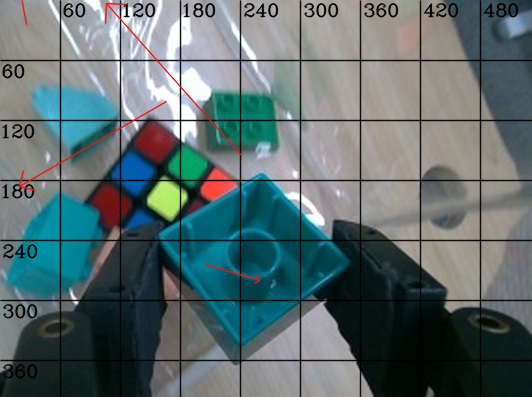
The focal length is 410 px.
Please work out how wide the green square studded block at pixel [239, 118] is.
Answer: 4.2 centimeters
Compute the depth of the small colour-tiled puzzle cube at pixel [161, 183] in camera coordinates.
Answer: 18.2 centimeters
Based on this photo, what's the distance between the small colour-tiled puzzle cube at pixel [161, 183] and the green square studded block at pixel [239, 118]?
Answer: 8.3 centimeters
